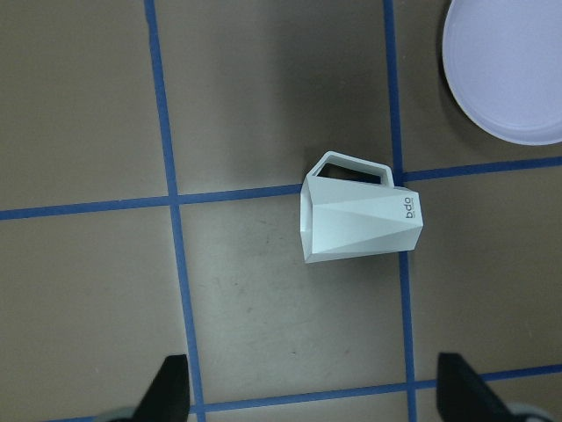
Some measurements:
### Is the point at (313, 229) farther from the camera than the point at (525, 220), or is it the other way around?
point at (525, 220)

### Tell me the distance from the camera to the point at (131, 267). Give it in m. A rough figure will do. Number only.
0.44

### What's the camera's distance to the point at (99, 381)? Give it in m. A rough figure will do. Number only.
0.45

